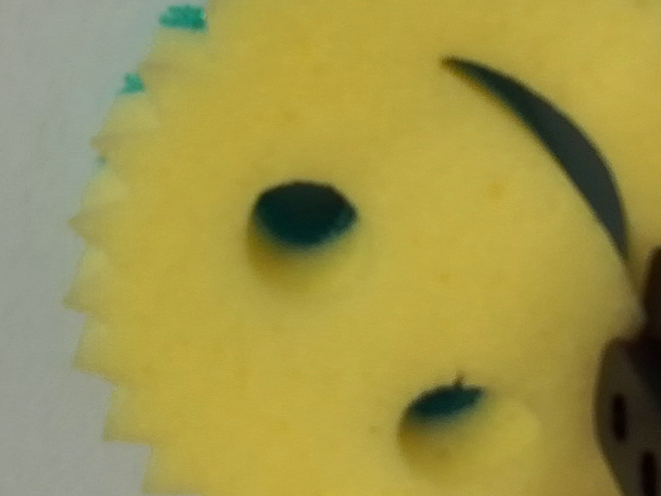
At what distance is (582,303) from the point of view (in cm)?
15.2

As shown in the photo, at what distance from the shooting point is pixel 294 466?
157 mm

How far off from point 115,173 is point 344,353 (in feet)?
0.12

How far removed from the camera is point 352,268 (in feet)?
0.49

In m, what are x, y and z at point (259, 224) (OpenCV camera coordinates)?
(-0.010, -0.003, 0.155)

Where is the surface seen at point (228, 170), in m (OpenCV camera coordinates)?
(-0.013, -0.009, 0.144)

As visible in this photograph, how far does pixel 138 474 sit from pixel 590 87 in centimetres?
10.8

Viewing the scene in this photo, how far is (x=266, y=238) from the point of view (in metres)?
0.15

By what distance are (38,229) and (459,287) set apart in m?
0.07

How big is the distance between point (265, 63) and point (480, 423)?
0.198ft

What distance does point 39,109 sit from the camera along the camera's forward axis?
0.18m

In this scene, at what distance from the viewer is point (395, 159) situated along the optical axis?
0.14 meters

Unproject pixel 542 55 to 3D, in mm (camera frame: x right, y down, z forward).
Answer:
(25, -23, 142)

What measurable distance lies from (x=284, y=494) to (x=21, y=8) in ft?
0.27

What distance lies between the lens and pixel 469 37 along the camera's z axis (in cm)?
14.1

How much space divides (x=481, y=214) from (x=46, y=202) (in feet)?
0.24

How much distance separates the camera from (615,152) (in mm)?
147

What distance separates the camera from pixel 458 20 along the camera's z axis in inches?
5.51
